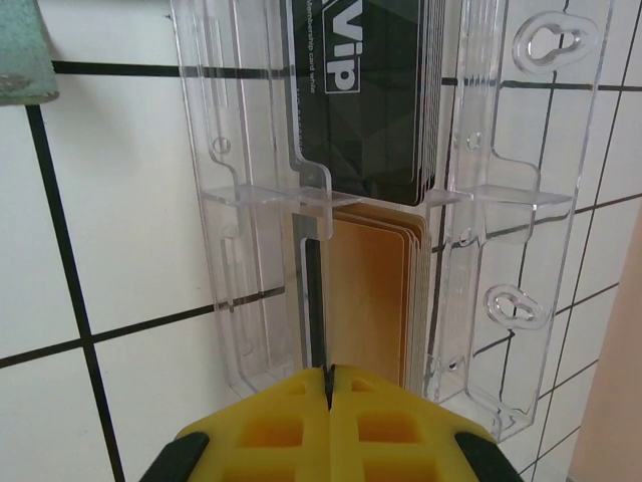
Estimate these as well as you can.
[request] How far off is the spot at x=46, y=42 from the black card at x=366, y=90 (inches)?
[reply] 4.0in
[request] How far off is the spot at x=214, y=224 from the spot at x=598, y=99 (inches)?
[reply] 12.4in
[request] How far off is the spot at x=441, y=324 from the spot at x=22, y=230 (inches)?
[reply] 9.6in
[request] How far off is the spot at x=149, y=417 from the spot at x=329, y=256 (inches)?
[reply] 4.5in
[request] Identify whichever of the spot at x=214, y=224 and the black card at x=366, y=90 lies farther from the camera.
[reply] the spot at x=214, y=224
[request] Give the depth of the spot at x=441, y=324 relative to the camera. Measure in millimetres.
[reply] 277mm
